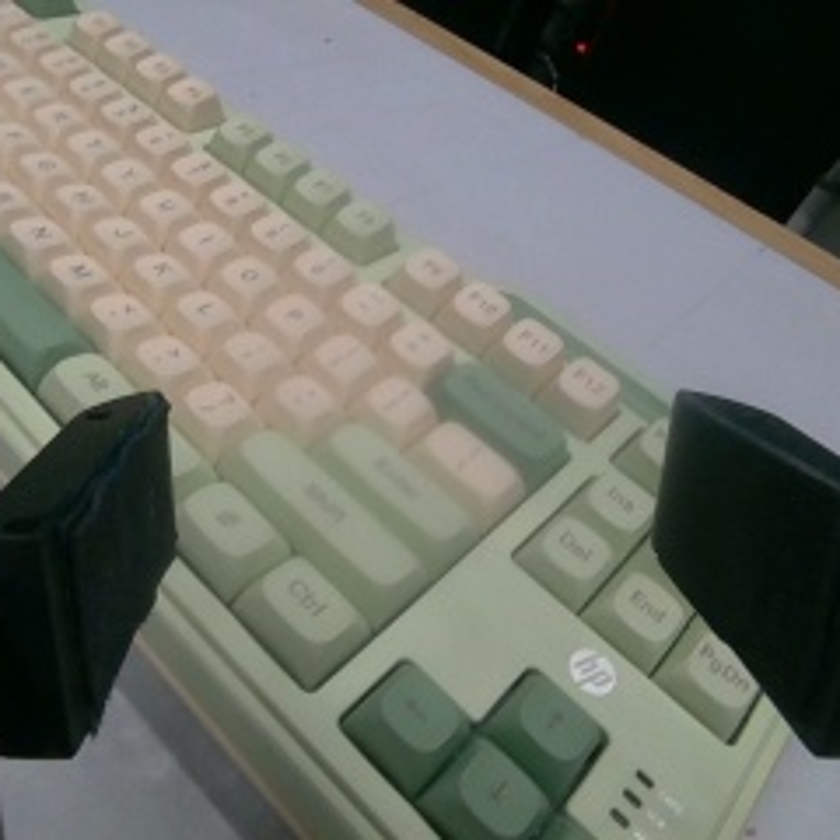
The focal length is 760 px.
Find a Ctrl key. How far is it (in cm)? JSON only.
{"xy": [309, 624], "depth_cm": 14.5}
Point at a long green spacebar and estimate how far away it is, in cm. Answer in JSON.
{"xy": [26, 327], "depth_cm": 18.0}
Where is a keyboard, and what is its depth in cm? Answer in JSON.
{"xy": [432, 642], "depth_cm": 15.5}
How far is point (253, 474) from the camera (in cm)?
16.6
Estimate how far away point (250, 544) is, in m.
0.153
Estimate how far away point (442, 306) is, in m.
0.223
